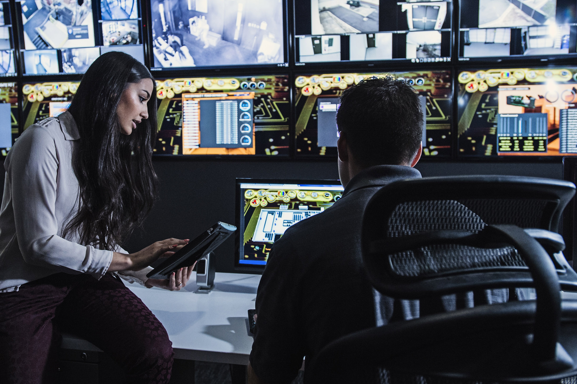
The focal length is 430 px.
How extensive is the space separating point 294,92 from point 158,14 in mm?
844

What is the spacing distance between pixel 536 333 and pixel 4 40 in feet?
9.44

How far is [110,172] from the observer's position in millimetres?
1384

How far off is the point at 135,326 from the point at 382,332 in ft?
3.26

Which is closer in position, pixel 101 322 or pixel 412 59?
pixel 101 322

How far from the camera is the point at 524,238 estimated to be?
425 millimetres

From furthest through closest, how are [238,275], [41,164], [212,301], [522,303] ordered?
[238,275]
[212,301]
[41,164]
[522,303]

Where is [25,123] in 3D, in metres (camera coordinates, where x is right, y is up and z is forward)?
(-1.53, 0.40, 2.41)

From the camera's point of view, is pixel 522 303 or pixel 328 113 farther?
pixel 328 113

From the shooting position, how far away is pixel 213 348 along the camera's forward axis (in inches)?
48.6

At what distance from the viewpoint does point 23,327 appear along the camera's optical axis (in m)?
1.16

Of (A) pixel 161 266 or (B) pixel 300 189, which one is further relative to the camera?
(B) pixel 300 189

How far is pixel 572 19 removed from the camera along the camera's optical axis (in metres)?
1.99

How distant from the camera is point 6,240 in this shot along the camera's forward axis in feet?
4.08

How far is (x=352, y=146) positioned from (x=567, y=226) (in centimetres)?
106

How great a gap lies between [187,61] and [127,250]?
115cm

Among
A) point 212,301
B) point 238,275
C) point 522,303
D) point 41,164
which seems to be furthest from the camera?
point 238,275

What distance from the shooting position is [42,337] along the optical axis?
1.19 metres

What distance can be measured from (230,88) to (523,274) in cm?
197

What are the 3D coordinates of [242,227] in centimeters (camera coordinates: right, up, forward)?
(-19, -14, 175)

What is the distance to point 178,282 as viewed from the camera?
151 cm

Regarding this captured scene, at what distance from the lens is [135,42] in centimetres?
227

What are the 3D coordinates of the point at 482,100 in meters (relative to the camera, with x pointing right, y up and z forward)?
(0.93, 0.44, 2.11)
